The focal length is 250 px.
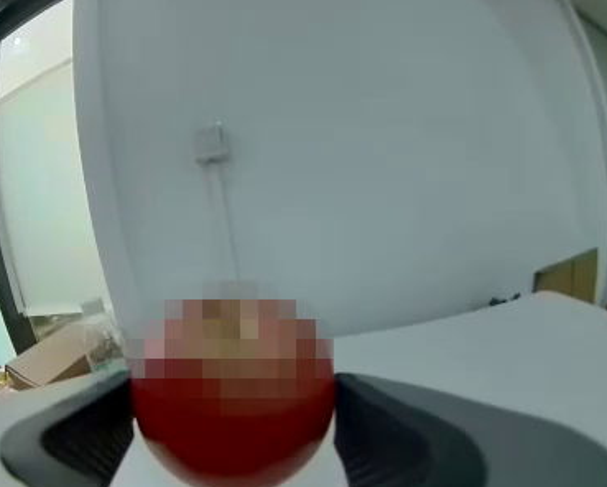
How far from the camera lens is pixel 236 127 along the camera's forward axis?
1.857 ft

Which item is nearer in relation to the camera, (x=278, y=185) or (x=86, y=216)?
(x=278, y=185)

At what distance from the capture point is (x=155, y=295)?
22.84 inches

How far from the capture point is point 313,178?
61.7 cm

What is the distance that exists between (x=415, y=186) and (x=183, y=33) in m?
0.744

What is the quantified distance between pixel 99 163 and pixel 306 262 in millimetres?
610

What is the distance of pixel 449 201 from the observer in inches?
27.32

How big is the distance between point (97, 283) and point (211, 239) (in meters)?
0.719

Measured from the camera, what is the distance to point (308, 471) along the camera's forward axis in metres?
0.256

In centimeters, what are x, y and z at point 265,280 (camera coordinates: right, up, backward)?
(-9.4, -9.5, -62.8)

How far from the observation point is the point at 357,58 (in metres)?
0.599

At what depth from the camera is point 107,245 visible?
0.522m

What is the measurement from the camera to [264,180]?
0.596 meters

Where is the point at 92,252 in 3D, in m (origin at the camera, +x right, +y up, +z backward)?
(-0.881, -0.037, -0.806)

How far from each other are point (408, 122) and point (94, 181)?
0.857 metres

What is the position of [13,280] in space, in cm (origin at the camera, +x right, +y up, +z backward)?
(-145.0, -19.4, -71.4)

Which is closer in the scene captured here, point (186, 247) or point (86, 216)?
point (186, 247)

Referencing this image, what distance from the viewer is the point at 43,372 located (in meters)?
0.319

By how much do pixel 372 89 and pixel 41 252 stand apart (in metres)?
1.484

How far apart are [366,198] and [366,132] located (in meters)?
0.168

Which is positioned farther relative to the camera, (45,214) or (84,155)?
(45,214)
